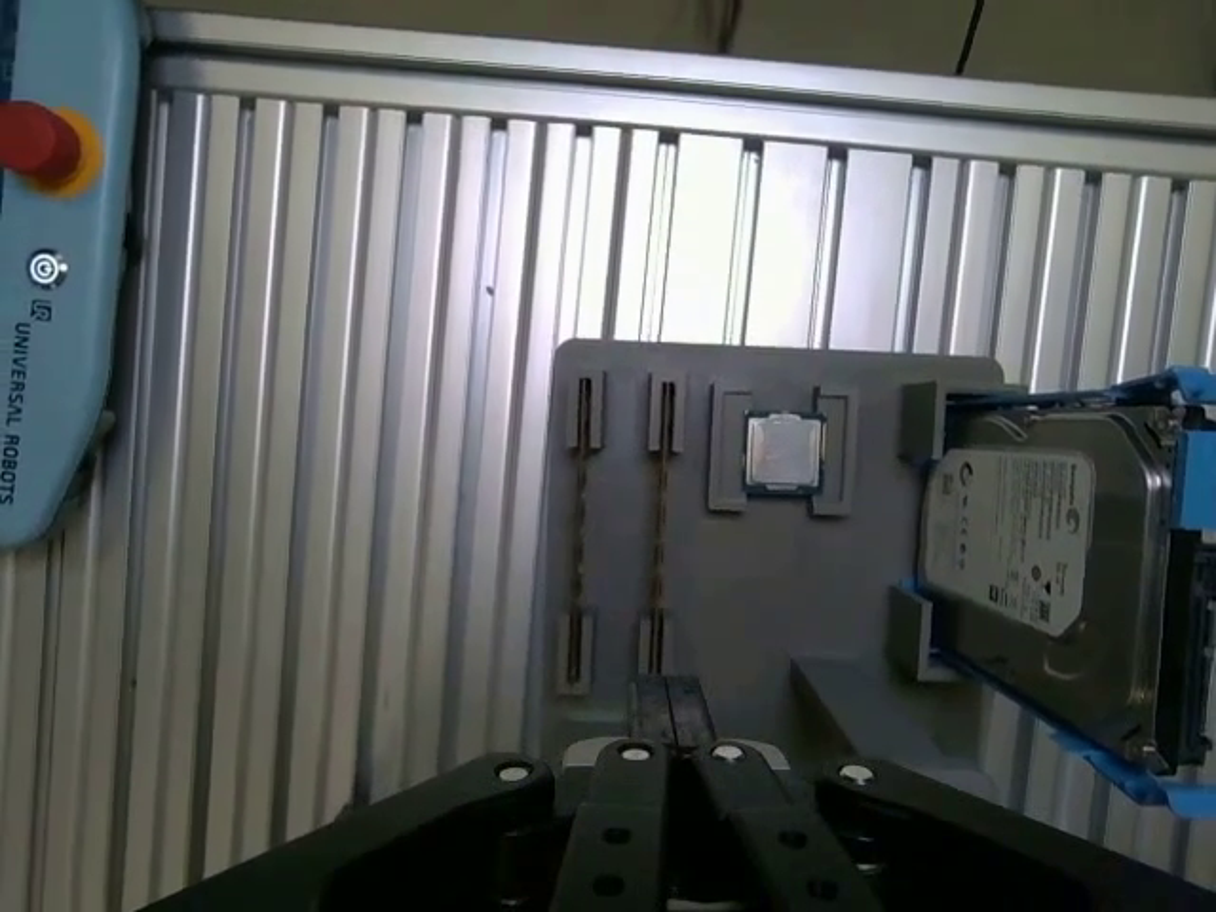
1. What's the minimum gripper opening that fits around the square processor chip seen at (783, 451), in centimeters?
3.4 cm
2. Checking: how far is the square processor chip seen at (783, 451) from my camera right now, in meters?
0.333 m
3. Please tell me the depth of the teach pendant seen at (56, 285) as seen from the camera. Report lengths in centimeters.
31.8 cm
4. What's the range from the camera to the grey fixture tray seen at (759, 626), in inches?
13.7 in
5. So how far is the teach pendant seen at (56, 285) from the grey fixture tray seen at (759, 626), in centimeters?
34.3 cm
